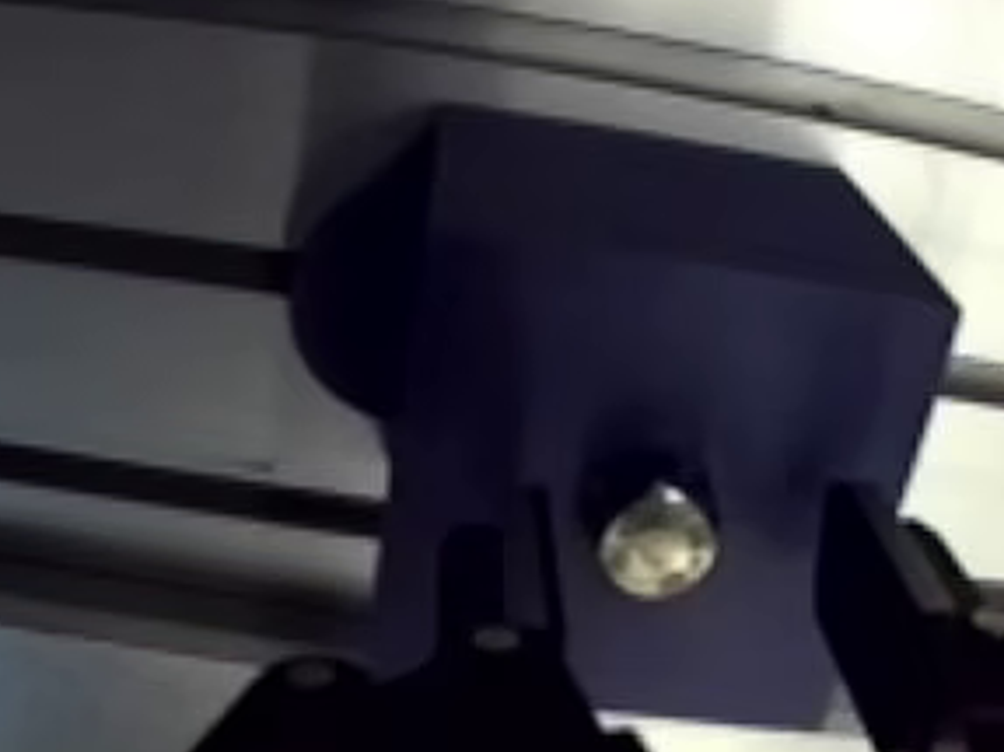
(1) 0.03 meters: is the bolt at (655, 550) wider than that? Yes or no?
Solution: no
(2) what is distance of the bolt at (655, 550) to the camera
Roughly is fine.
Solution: That's 18 centimeters.
